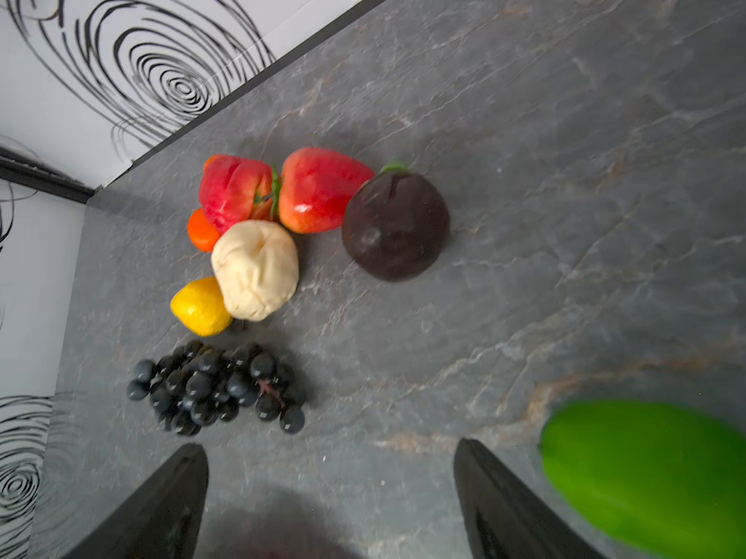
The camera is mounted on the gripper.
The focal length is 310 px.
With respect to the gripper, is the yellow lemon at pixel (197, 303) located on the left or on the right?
left
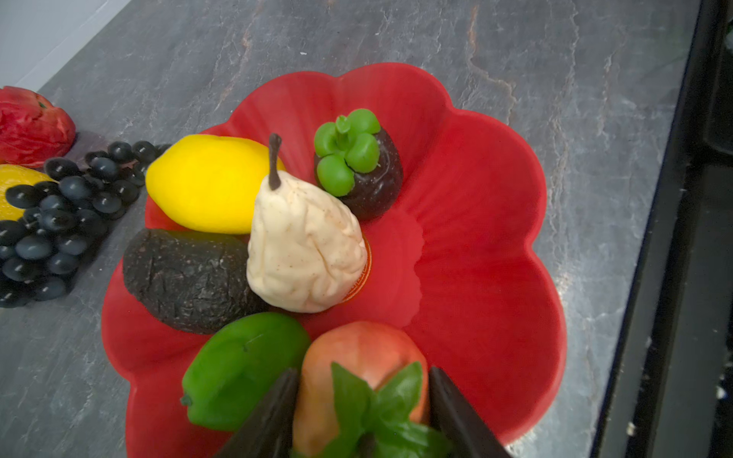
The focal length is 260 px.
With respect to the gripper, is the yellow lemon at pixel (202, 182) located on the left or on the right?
left
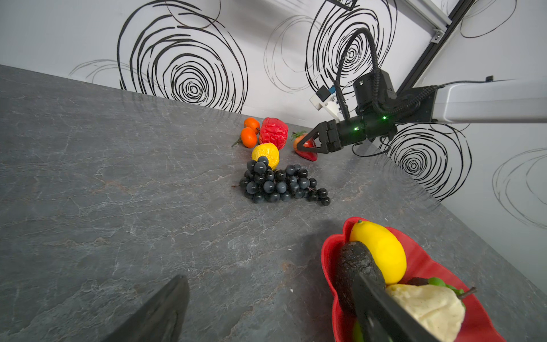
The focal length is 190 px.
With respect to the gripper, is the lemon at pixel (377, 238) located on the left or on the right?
right
